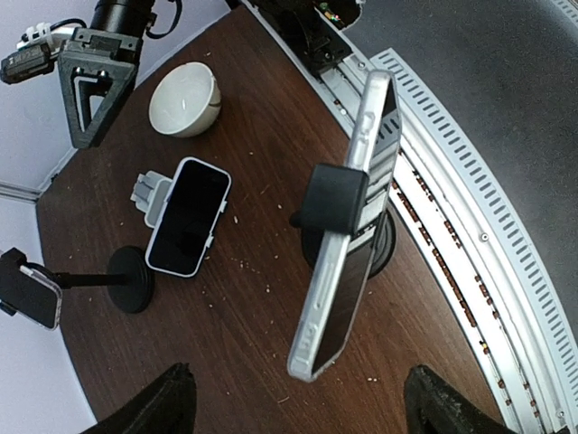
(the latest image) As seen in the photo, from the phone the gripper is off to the right.
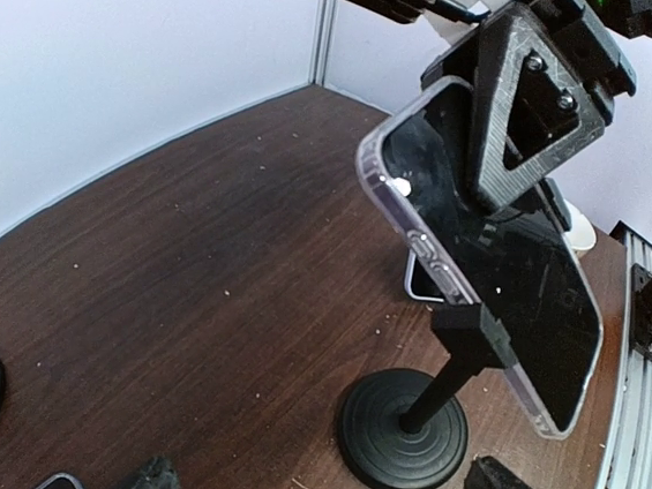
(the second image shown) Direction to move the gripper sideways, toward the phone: right.
